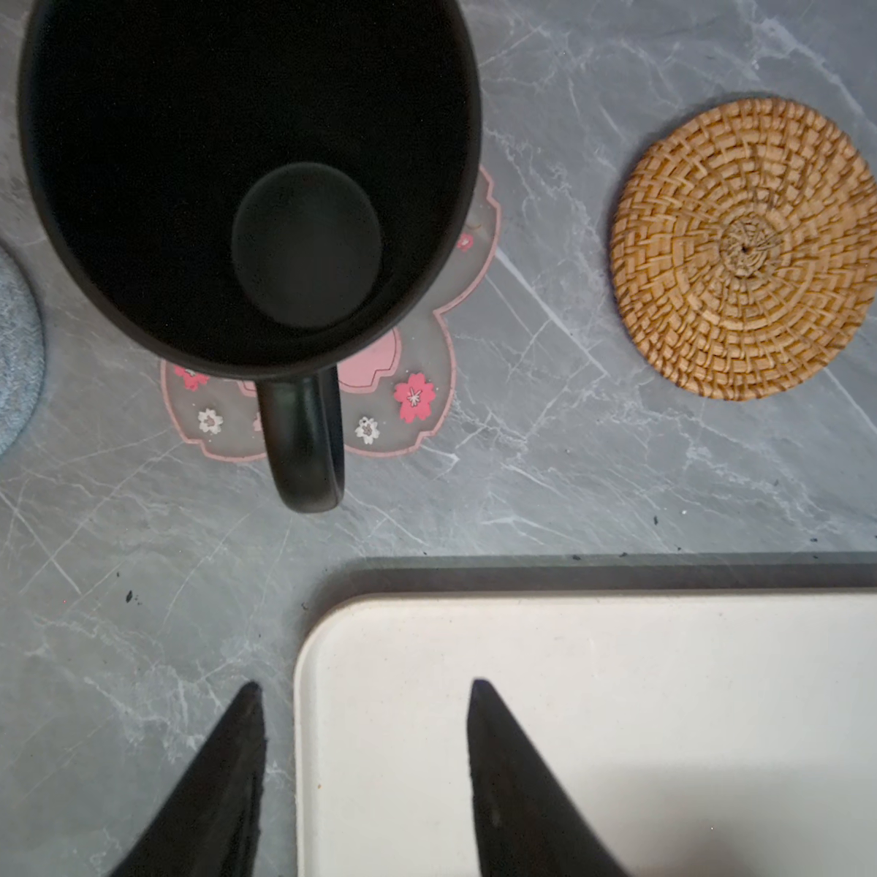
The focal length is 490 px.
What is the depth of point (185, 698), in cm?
21.6
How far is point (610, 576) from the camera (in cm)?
21.0
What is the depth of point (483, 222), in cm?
19.5
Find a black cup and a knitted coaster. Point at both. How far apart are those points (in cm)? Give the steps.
Black cup: pixel (254, 141), depth ≈ 16.6 cm
Knitted coaster: pixel (746, 226), depth ≈ 19.1 cm
Difference across the image ≈ 18.7 cm
Depth difference = 19.1 − 16.6 = 2.5 cm
Distance = √(difference across the image² + depth difference²) = √(18.7² + 2.5²) = 18.9 cm
